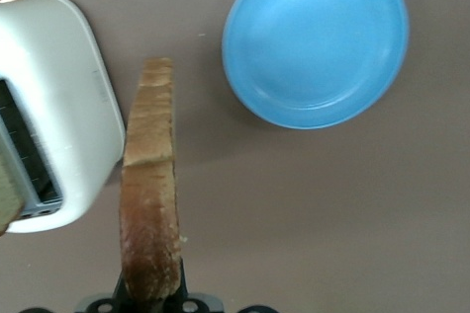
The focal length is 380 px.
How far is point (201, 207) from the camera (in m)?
0.553
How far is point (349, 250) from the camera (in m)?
0.559
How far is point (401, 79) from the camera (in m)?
0.456
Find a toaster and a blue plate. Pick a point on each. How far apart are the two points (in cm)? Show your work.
Toaster: at (18, 58), depth ≈ 32.4 cm
Blue plate: at (317, 29), depth ≈ 43.6 cm
Offset across the image ≈ 29.9 cm
Depth offset = 43.6 - 32.4 = 11.2 cm
Total distance = √(offset across the image² + depth offset²) = √(29.9² + 11.2²) = 31.9 cm
